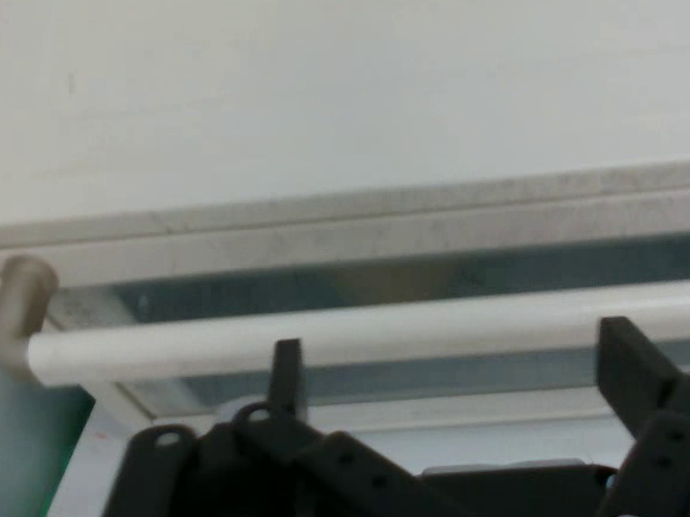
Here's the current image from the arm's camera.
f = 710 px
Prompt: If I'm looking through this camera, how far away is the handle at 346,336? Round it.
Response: approx. 10 inches

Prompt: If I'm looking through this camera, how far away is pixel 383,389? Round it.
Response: approx. 19 inches

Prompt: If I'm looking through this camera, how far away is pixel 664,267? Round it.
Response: approx. 13 inches

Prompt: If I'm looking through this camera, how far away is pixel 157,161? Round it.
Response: approx. 11 inches

